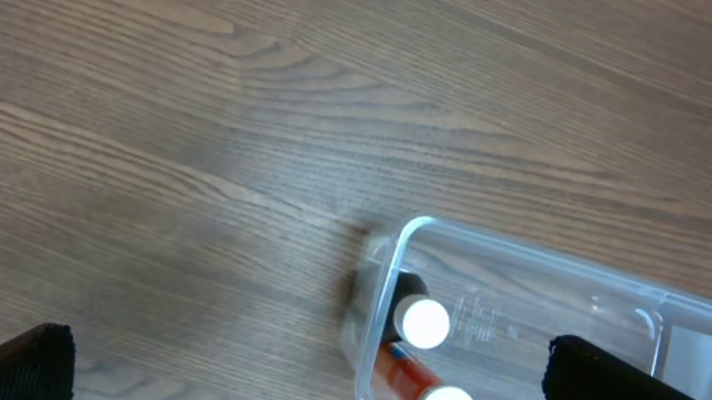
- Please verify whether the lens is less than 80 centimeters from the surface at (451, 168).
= Yes
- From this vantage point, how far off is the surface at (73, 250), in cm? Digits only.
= 35
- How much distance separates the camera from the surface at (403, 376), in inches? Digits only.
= 12
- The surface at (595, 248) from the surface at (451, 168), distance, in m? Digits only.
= 0.16
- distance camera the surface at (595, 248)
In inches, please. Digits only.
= 19
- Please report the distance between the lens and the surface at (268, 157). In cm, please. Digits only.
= 40
